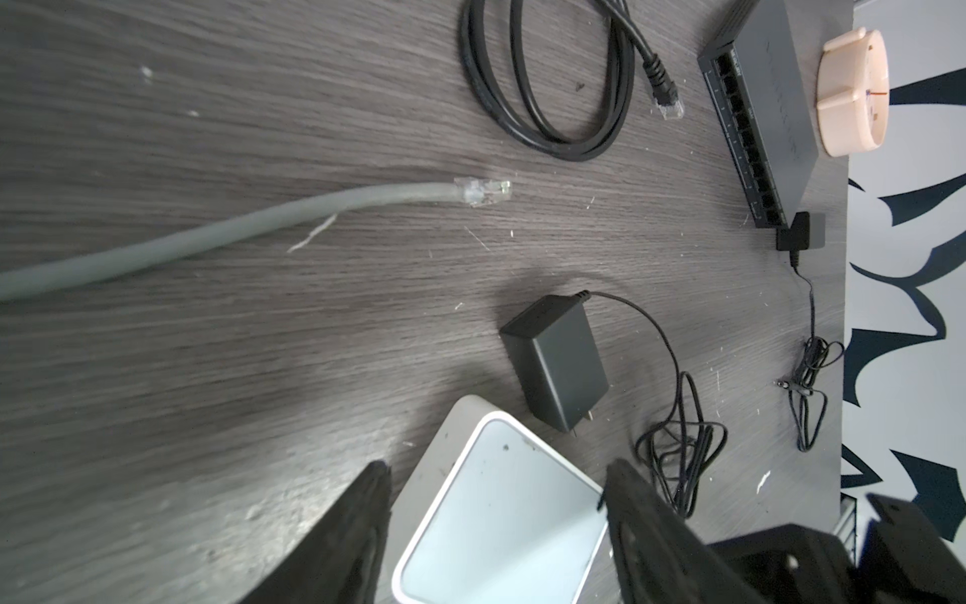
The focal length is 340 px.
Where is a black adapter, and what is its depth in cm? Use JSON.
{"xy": [548, 338], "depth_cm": 14.6}
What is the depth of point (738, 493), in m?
0.312
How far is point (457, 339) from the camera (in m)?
0.150
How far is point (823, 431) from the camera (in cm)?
44.6
